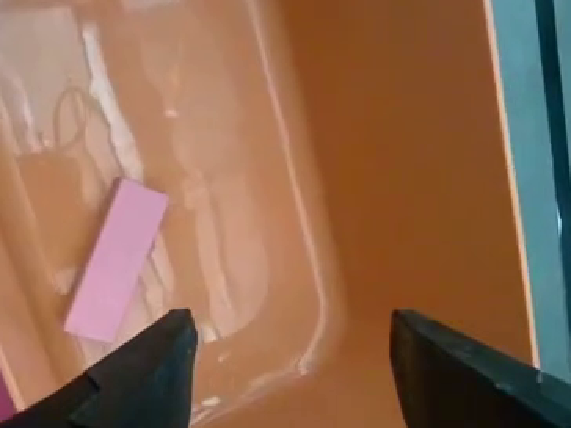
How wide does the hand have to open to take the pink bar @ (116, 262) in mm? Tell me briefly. I'd say 23 millimeters.
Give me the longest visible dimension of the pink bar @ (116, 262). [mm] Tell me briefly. around 75 millimeters
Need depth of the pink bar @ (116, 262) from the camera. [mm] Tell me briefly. 237 millimeters or so.
